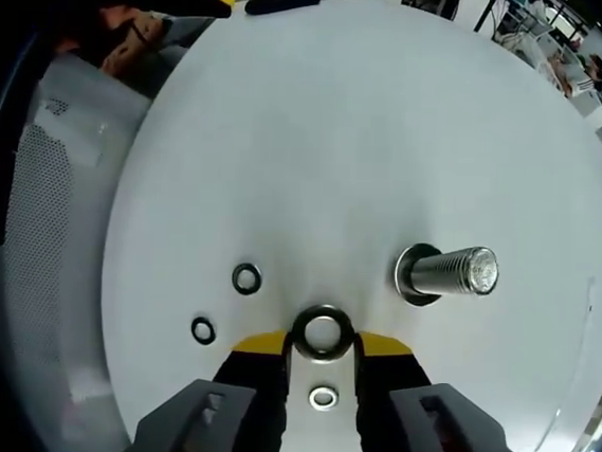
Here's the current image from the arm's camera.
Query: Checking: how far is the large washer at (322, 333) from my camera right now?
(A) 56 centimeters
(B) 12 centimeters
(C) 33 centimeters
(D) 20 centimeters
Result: (B) 12 centimeters
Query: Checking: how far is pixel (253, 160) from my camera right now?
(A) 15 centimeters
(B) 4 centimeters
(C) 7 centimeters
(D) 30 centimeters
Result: (A) 15 centimeters
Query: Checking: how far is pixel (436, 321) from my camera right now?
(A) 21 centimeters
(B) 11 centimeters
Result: (B) 11 centimeters
